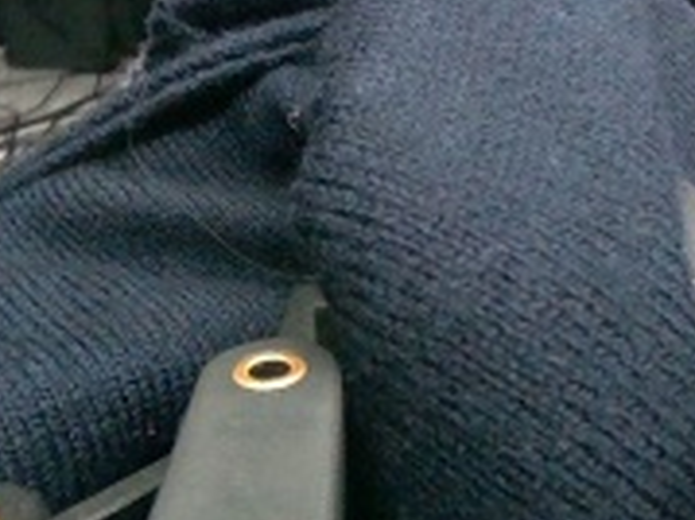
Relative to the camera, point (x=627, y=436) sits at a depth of 72 millimeters.
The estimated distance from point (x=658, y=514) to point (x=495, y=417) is 16 millimeters.
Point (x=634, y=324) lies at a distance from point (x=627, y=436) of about 11 millimeters.
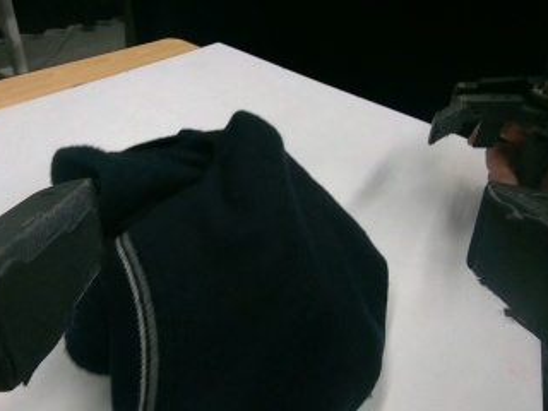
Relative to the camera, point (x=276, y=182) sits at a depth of 189 millimeters.
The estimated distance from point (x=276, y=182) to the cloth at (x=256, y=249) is 37 millimeters.
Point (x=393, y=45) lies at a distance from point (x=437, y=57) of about 130 millimeters.
